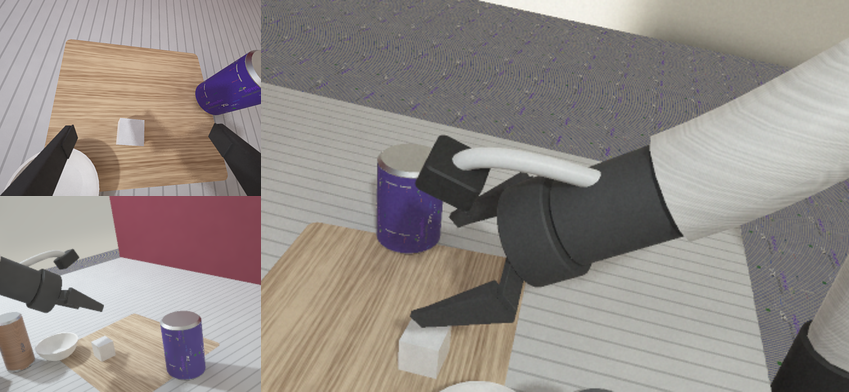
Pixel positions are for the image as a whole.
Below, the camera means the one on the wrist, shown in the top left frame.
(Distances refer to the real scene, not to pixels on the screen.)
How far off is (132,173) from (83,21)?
0.32 m

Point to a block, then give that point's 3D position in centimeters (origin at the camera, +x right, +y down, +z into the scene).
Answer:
(130, 132), at (0.0, 4.9, 17.4)

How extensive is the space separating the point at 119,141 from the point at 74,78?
14.2 centimetres

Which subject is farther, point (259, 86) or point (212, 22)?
point (212, 22)

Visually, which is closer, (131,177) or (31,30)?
(131,177)

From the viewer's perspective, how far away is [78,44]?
9.90 inches

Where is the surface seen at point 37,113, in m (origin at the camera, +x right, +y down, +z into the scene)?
(-0.147, 0.025, 0.194)

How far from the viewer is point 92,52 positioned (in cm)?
25.1

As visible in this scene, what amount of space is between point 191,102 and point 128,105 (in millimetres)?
132

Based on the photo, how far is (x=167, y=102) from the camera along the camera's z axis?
0.24m

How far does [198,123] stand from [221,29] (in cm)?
30.6

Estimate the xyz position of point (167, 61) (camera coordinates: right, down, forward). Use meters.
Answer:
(0.085, -0.083, 0.279)

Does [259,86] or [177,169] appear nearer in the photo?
[259,86]

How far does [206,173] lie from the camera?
20.9 centimetres

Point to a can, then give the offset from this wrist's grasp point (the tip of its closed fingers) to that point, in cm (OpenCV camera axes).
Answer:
(232, 86), offset (13.9, -4.1, 8.6)

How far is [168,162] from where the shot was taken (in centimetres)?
20.4

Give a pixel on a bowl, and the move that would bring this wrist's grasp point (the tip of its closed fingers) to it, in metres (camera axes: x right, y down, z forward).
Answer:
(72, 177), offset (-0.091, 0.084, 0.076)

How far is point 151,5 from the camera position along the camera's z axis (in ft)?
1.11

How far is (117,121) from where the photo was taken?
0.695 ft

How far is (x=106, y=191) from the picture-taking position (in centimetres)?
17.5
